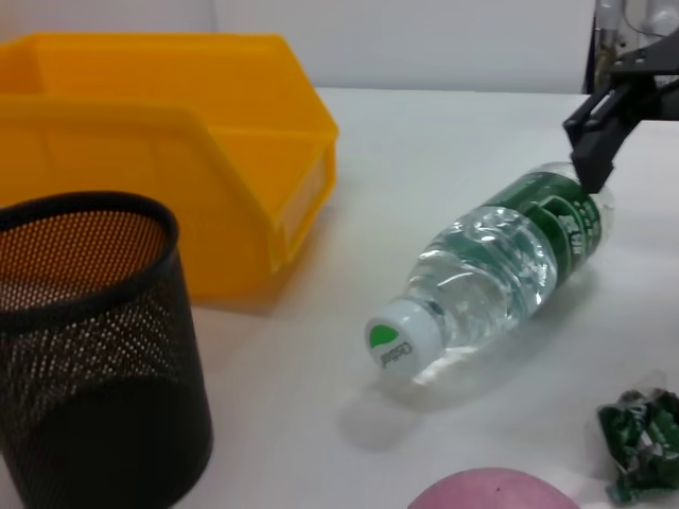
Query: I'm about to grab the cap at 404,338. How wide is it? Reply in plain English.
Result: Side to side, the width of the cap at 404,338 is about 32mm.
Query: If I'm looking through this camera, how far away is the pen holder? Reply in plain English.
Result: Relative to the camera, the pen holder sits at a depth of 224mm.
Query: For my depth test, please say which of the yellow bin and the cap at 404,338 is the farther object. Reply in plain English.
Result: Between the yellow bin and the cap at 404,338, the object deeper in the scene is the yellow bin.
